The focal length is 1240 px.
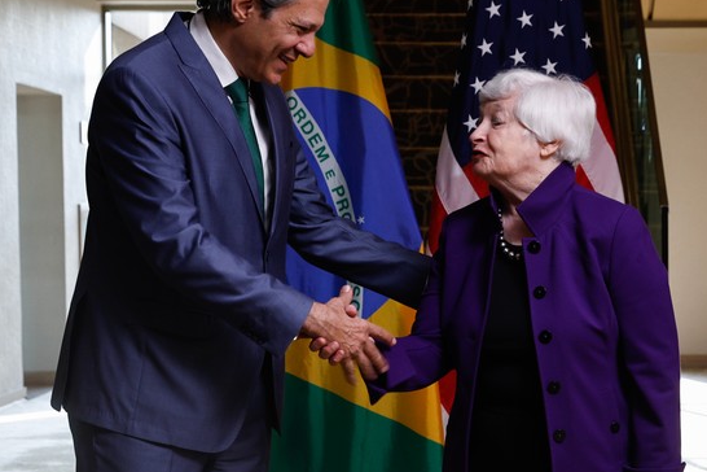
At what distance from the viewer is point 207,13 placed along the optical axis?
2484 mm

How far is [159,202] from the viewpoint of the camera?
225 centimetres

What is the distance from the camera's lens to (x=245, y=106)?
251 centimetres

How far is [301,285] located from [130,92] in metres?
1.76

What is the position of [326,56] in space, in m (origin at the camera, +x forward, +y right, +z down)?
(4.11, -0.09, -0.60)

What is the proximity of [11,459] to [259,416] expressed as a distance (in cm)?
515

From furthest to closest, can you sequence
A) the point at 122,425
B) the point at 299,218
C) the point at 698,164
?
the point at 698,164, the point at 299,218, the point at 122,425

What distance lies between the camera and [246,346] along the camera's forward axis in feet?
8.14

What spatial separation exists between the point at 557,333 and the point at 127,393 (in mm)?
819

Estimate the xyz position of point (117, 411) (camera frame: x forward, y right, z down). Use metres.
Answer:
(2.35, -0.44, 0.33)

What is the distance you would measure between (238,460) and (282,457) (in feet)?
4.70

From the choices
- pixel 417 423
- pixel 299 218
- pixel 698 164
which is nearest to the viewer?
pixel 299 218

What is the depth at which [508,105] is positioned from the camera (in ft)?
8.20

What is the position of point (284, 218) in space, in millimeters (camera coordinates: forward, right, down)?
(2530, -141, -36)

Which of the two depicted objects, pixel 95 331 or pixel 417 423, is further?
pixel 417 423

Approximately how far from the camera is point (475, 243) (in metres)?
2.53

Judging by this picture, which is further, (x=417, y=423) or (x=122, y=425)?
(x=417, y=423)

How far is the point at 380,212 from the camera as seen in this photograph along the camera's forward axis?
13.1ft

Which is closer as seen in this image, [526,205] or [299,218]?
[526,205]

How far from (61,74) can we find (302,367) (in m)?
7.11

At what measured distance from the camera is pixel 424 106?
5904 mm

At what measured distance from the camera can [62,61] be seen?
10479mm

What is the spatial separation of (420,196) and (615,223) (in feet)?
10.9
